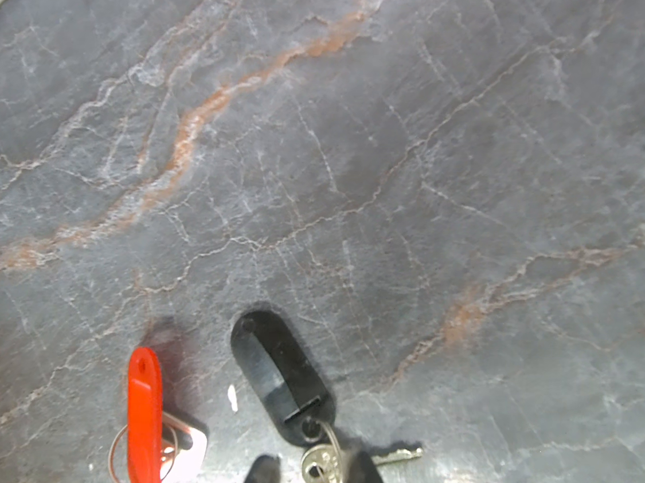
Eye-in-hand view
(1) Suppose the black-tagged key at pixel (280, 377) is rotated so it points at the red-tagged key at pixel (144, 418). Does it then point left or right in the camera's view?
Solution: left
(2) Of the red-tagged key at pixel (144, 418) or the black-tagged key at pixel (280, 377), which would a right-moving sweep hit last?
Solution: the black-tagged key
